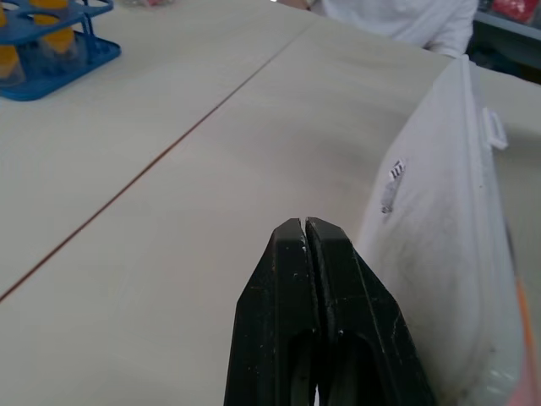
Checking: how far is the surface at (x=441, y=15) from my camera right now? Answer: Looks like 903 mm.
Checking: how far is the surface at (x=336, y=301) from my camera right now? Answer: Looks like 62 mm.
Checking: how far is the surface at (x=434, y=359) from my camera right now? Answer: Looks like 67 mm.
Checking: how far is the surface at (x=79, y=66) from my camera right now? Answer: Looks like 295 mm.
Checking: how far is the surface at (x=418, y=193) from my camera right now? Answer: Looks like 113 mm.
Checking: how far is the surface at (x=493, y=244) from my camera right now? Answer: Looks like 71 mm.
